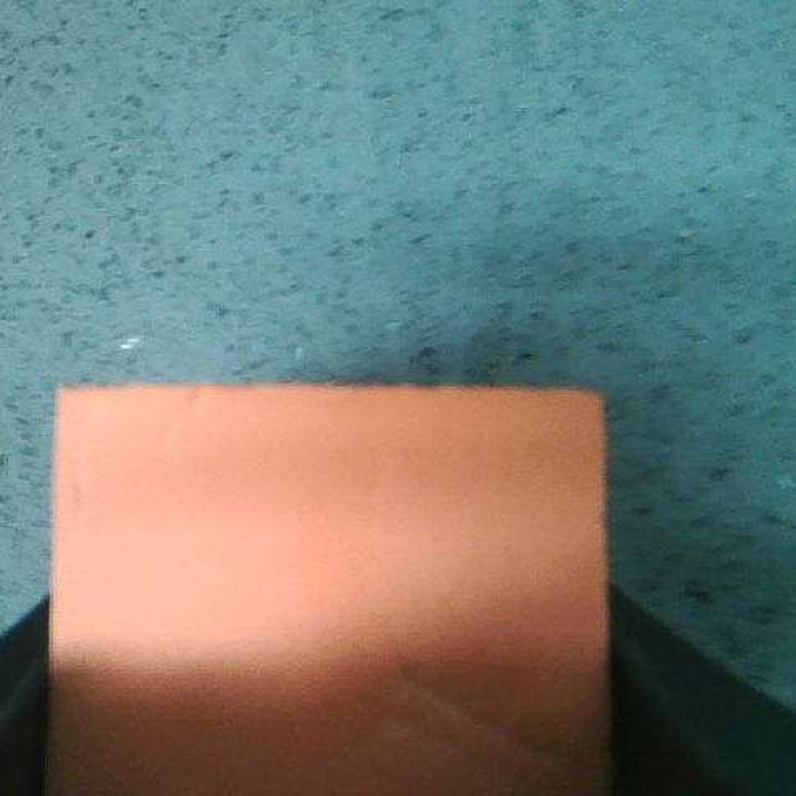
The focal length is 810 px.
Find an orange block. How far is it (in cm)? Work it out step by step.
Location: (325, 589)
Edges: (52, 590), (606, 590)
Size in the image = 606 − 52 = 554 px
True size ≈ 5.7 cm
Distance = focal length × true size ÷ size in the image = 810 × 5.7 ÷ 554 = 8.3 cm
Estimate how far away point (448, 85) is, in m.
0.219
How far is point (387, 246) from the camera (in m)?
0.212
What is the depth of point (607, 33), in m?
0.217
